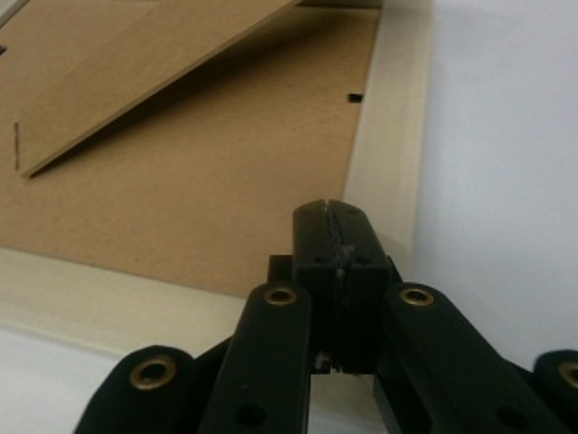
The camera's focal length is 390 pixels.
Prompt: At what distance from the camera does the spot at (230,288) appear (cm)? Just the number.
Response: 12

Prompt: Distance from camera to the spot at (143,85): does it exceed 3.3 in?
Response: yep

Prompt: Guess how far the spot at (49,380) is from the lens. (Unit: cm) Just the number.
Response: 12

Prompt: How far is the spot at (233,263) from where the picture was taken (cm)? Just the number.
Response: 13

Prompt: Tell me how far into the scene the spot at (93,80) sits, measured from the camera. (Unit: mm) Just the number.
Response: 163

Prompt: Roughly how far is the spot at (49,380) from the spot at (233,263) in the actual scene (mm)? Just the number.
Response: 70

